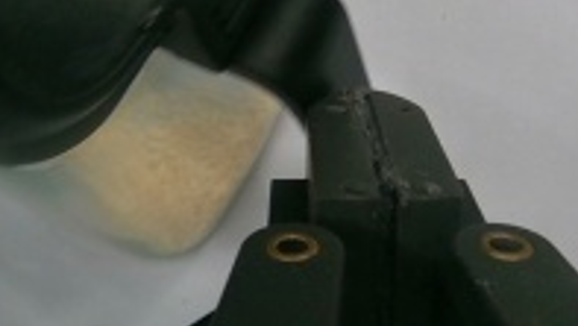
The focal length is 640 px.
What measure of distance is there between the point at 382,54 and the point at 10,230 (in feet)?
0.364

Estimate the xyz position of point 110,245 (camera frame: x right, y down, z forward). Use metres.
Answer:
(-0.046, 0.021, 0.167)

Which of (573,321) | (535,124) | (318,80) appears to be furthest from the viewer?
(535,124)

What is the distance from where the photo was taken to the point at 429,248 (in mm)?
76

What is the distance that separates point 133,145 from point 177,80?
2.1 cm

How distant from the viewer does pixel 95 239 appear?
0.553ft

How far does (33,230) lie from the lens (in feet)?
0.568

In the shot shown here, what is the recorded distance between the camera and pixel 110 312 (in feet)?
0.525

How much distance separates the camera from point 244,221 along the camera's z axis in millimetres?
161

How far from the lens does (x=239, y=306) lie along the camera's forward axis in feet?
0.204

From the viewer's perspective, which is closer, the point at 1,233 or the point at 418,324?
the point at 418,324

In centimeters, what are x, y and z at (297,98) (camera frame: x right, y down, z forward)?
(0.1, -0.9, 8.7)

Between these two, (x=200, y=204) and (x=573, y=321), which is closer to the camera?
(x=573, y=321)

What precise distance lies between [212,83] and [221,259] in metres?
0.049

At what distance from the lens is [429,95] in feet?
0.540

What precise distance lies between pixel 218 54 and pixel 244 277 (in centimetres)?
4.0

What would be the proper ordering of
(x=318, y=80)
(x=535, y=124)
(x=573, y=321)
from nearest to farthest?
(x=573, y=321), (x=318, y=80), (x=535, y=124)

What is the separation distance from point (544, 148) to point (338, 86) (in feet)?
0.269

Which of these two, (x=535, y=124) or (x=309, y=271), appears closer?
(x=309, y=271)

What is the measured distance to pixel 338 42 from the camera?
0.287ft

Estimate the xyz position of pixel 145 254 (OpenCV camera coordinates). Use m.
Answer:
(-0.036, 0.023, 0.164)

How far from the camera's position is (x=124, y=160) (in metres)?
0.173
